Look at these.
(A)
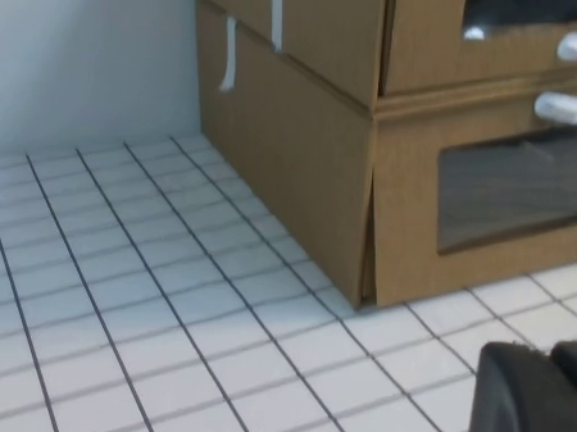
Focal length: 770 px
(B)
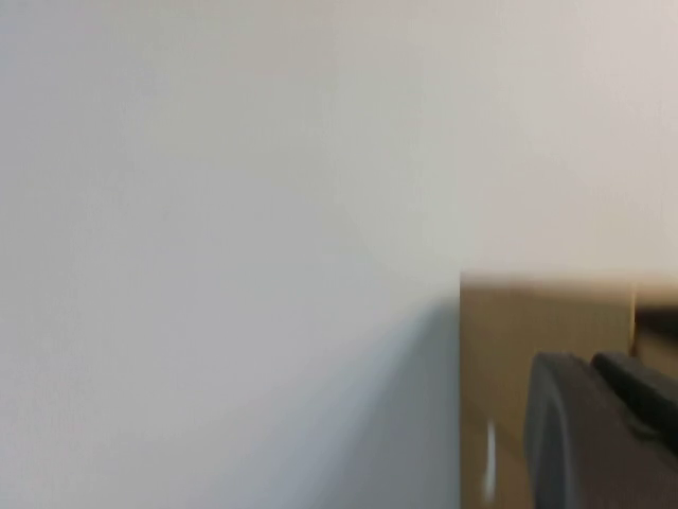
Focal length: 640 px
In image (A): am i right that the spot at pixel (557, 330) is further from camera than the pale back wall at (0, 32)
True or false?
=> False.
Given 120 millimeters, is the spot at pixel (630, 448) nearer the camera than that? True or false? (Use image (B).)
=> True.
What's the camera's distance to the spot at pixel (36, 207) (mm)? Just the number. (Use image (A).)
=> 635
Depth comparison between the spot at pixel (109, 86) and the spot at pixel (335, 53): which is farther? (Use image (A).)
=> spot at pixel (109, 86)
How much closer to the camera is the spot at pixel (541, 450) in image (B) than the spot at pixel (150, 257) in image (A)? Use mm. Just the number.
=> 463
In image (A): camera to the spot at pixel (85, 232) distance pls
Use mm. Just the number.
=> 600
